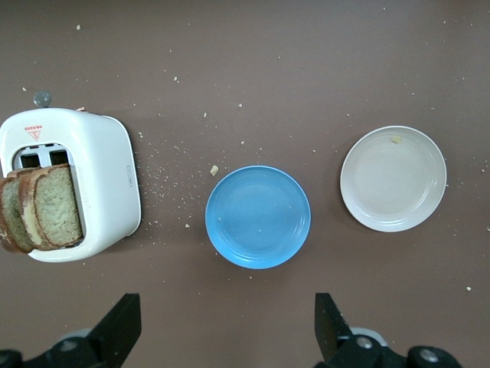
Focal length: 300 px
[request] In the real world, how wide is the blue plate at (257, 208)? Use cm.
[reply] 19.6 cm
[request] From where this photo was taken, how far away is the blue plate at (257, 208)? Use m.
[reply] 0.571 m
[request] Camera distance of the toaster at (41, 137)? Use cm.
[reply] 40.7 cm
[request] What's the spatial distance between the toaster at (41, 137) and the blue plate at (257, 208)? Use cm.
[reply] 36.3 cm
